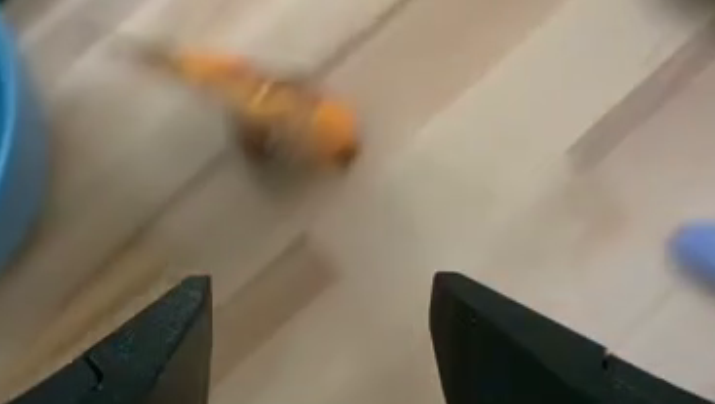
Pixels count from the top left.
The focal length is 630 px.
camera depth of pixel (472,256): 25.3 cm
camera depth of pixel (530,88): 26.8 cm
camera depth of pixel (597,203): 25.6 cm
camera depth of pixel (361,59): 27.3 cm
camera depth of pixel (310,143): 18.2 cm
camera depth of pixel (301,266): 25.3 cm
estimated depth of pixel (665,71): 26.8 cm
